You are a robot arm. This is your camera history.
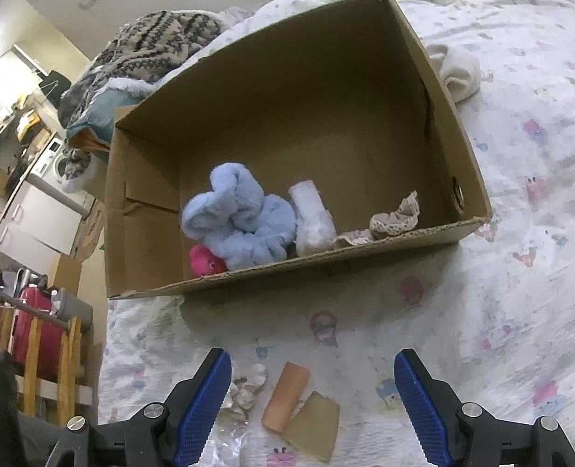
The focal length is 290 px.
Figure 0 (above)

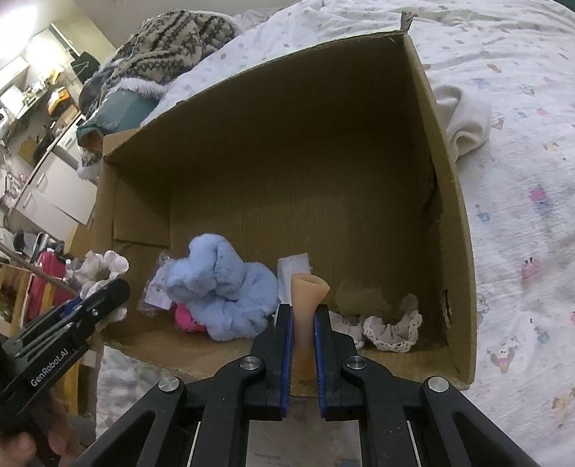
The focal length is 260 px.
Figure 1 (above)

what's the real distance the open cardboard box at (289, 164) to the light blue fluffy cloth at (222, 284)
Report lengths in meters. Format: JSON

{"answer_m": 0.12}

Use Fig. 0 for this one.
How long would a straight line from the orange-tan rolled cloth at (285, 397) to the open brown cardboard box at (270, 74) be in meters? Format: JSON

{"answer_m": 0.27}

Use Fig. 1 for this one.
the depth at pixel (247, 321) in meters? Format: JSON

{"answer_m": 0.20}

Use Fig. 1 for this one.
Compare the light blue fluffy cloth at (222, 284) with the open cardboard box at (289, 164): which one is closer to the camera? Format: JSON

{"answer": "light blue fluffy cloth"}

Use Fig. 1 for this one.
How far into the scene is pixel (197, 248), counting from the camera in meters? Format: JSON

{"answer_m": 0.18}

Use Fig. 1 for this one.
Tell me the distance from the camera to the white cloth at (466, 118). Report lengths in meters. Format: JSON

{"answer_m": 0.17}

